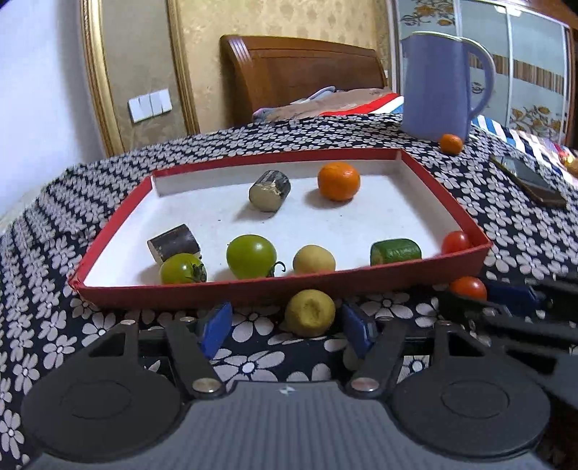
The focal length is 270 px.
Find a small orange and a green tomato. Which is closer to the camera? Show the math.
Small orange: at (338, 178), depth ≈ 25.7 cm
Green tomato: at (251, 255), depth ≈ 18.2 cm
Depths: 18.2 < 25.7
Closer to the camera: green tomato
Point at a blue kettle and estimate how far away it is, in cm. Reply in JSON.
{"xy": [436, 92], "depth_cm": 41.0}
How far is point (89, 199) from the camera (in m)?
0.380
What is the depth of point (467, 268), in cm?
16.5
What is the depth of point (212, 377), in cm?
6.3
